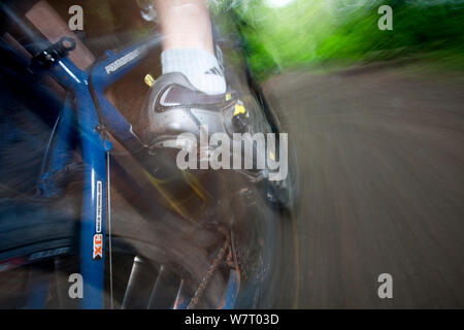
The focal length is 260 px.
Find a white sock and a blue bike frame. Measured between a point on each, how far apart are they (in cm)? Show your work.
White sock: pixel (196, 68), depth ≈ 40.7 cm
Blue bike frame: pixel (93, 151), depth ≈ 39.3 cm
Difference in the image plane ≈ 20.1 cm
Depth difference = 40.7 − 39.3 = 1.4 cm
Distance = √(difference in the image plane² + depth difference²) = √(20.1² + 1.4²) = 20.1 cm
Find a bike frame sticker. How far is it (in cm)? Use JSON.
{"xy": [98, 208], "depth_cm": 36.9}
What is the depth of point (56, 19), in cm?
42.1
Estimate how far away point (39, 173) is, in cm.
36.9
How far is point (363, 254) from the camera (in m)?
0.439
